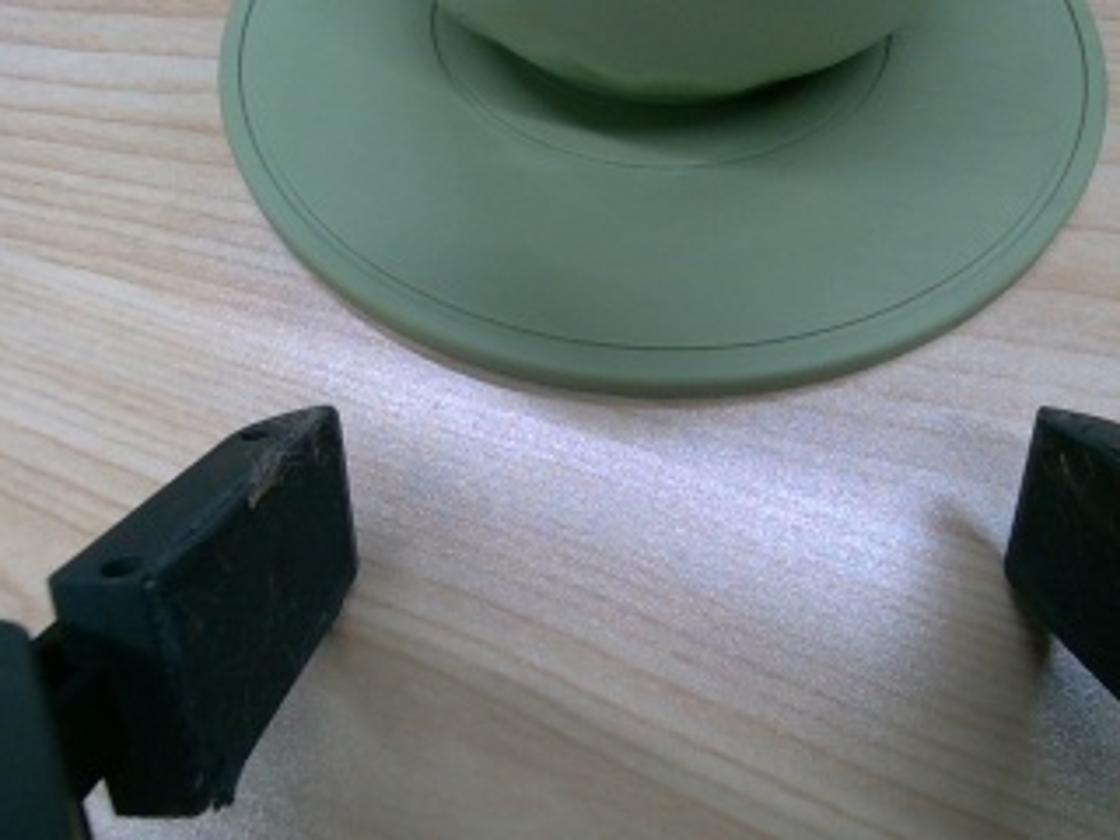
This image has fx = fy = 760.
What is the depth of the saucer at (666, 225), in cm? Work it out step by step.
Actual size ≈ 13.3 cm
Edges: (257, 197), (1079, 197)
Size in the image = 1079 - 257 = 822 px
Depth = focal length · actual size / size in the image = 760 · 13.3 / 822 = 12.3 cm
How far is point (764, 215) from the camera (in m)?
0.119
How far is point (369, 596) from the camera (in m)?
0.097
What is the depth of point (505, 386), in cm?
11.1
